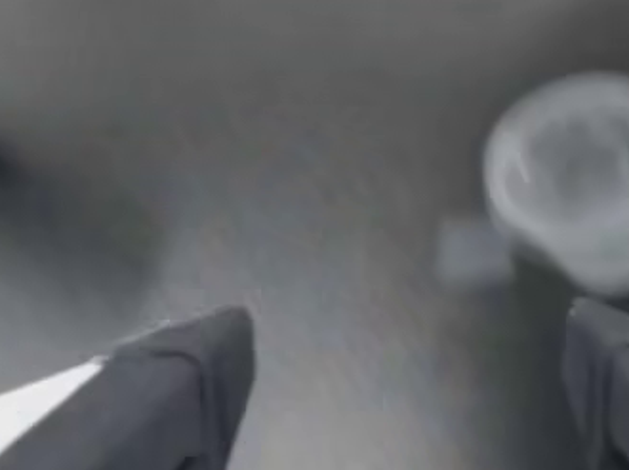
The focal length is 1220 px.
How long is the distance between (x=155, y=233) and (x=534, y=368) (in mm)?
126

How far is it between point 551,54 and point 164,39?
5.24 inches

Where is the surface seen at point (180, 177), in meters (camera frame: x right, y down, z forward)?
(-0.039, -0.017, 0.362)

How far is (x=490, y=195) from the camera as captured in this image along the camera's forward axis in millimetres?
307

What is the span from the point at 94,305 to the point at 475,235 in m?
0.112

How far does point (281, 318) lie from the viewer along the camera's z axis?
0.316 metres

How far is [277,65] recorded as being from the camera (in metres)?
0.375

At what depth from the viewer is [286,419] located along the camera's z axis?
298 mm

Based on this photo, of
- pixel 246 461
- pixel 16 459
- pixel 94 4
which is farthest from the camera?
pixel 94 4

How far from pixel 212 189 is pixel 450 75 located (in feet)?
0.247

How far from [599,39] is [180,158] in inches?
4.97

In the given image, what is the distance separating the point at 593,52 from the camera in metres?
0.328

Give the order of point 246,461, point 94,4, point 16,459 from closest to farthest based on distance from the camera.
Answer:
point 16,459 < point 246,461 < point 94,4

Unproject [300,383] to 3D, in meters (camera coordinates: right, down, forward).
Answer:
(-0.004, 0.037, 0.303)

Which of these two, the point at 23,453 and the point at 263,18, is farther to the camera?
the point at 263,18

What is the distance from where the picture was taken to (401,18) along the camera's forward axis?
366 mm

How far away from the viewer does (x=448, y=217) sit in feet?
1.030

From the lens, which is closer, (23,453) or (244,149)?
(23,453)

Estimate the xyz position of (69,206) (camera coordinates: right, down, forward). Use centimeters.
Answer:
(-7.4, -0.8, 37.4)

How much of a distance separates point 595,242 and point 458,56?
87 millimetres

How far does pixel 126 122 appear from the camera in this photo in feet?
1.265

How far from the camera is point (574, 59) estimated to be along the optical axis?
1.078 feet
